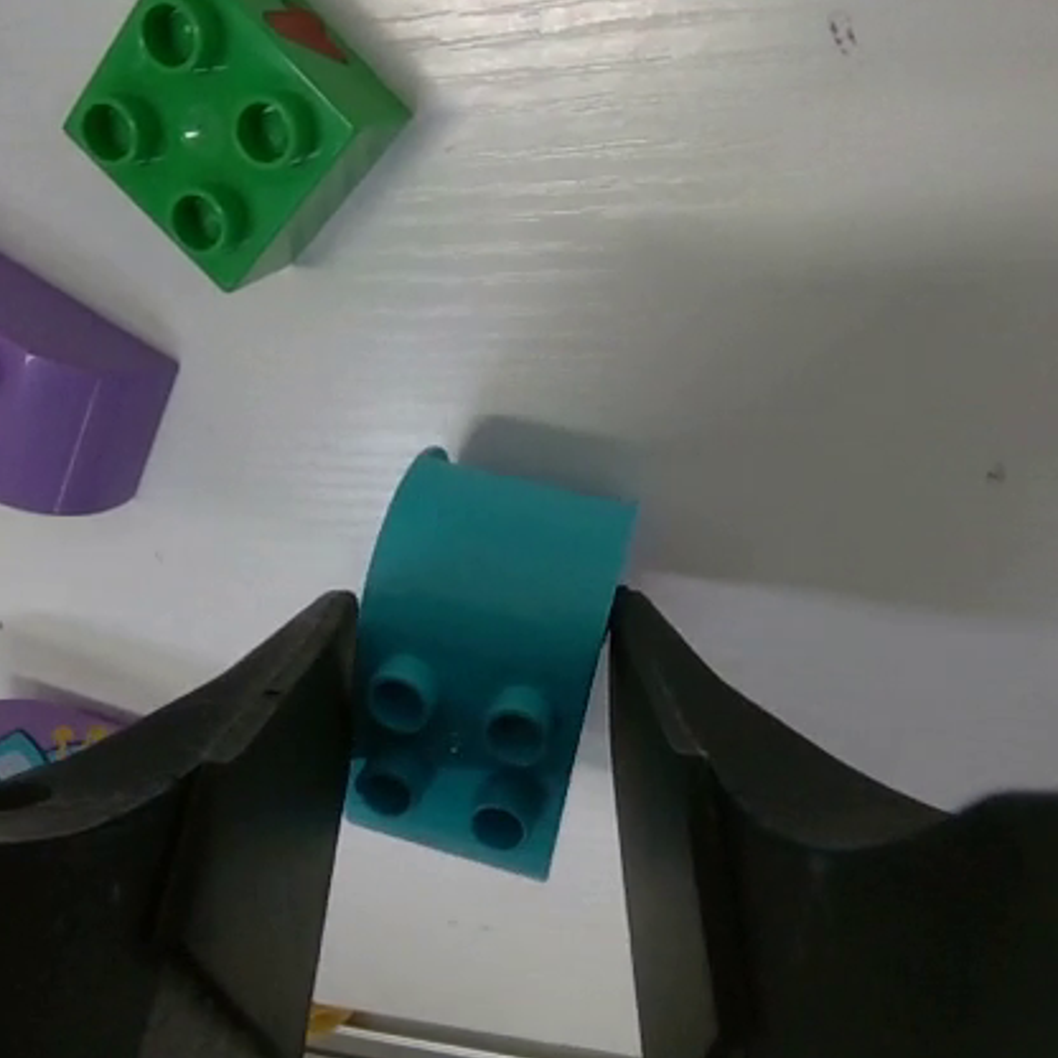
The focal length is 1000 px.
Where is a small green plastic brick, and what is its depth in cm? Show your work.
Location: (230, 113)
Opposite edges: (134, 200), (317, 16)
Span in the image = √((317 - 134)² + (200 - 16)²) = 260 px
Actual span ≈ 3.4 cm
Depth = focal length · actual span / span in the image = 1000 · 3.4 / 260 = 13.1 cm
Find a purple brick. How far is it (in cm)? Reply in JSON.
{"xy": [21, 395], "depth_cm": 15.4}
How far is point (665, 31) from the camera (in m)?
0.124
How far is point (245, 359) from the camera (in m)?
0.162
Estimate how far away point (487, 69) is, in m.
0.132
